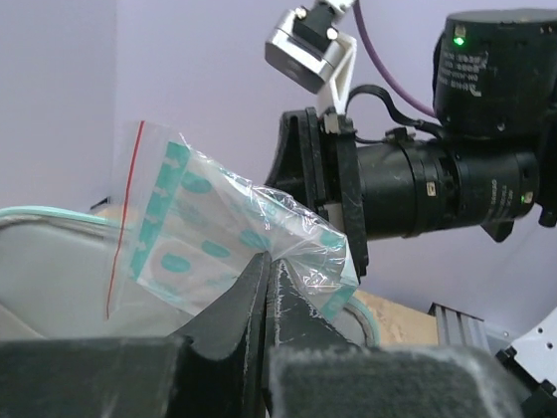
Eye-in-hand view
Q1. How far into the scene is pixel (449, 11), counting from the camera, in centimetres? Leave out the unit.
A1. 56.6

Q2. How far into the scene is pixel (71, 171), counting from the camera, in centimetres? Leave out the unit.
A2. 75.1

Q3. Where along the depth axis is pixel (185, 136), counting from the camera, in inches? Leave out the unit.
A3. 30.8

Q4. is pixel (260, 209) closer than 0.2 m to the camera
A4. yes

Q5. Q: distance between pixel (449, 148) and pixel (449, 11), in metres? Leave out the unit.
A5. 0.471

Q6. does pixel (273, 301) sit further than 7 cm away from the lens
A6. yes

